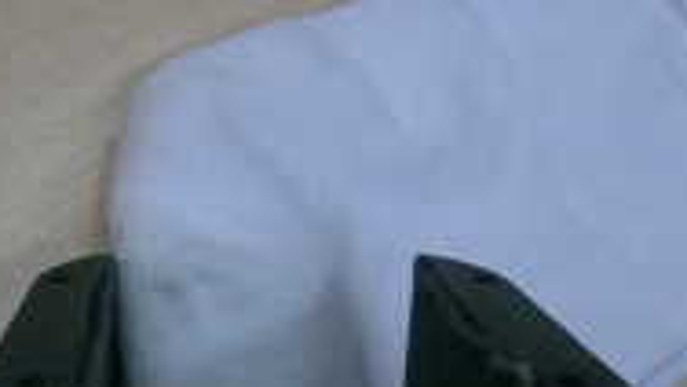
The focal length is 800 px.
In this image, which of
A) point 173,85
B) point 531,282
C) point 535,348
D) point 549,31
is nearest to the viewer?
point 535,348

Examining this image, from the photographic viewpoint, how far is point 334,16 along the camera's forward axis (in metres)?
0.147

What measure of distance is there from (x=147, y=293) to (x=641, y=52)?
0.135 meters

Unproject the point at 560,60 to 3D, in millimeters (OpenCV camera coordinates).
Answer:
(43, -26, 174)

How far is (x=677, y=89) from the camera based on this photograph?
18.5 cm

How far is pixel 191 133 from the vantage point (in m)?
0.102

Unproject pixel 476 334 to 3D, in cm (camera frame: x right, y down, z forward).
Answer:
(1.3, 1.4, 8.2)

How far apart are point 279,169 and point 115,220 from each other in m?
0.024

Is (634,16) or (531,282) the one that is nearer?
(531,282)

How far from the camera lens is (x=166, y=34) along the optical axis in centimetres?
13.5

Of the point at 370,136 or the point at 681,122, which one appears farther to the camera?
the point at 681,122

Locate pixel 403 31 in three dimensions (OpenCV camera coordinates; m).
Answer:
(0.010, -0.029, 0.149)

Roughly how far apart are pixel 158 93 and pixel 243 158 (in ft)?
0.064

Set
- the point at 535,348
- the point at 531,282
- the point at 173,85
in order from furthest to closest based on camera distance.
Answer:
the point at 531,282 > the point at 173,85 > the point at 535,348

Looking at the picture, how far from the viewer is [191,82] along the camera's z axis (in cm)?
11.1

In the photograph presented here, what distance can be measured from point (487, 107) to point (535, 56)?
0.021 metres

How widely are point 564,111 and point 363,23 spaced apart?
0.157ft

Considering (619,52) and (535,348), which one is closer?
(535,348)

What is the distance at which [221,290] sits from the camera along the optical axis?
0.292 feet

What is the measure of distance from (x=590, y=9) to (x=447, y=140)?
0.212ft

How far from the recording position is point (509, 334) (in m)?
0.080

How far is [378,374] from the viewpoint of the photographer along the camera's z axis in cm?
10.3

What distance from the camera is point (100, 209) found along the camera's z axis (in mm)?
116
